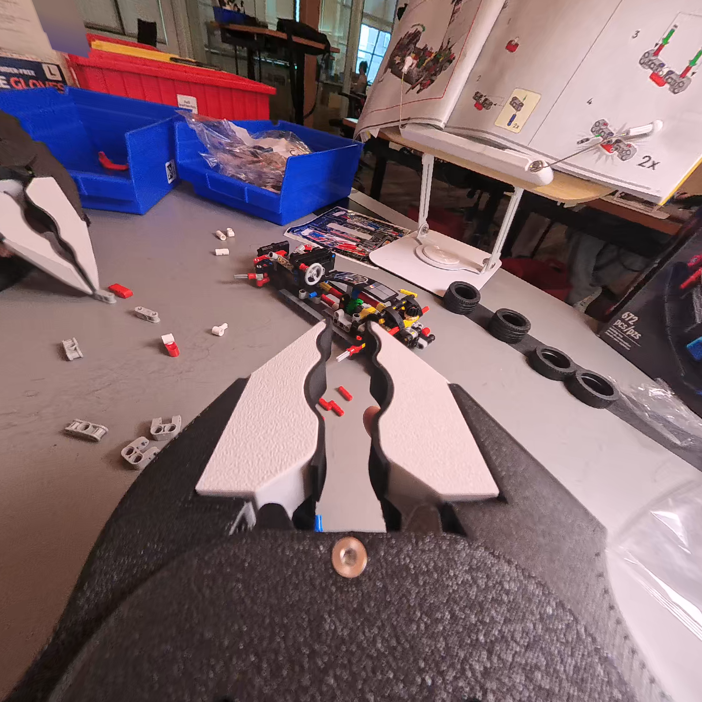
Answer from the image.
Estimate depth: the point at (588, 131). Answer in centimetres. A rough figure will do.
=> 29
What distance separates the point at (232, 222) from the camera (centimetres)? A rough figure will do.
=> 47
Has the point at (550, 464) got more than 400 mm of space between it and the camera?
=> no
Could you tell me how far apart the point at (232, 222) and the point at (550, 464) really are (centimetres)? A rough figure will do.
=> 51
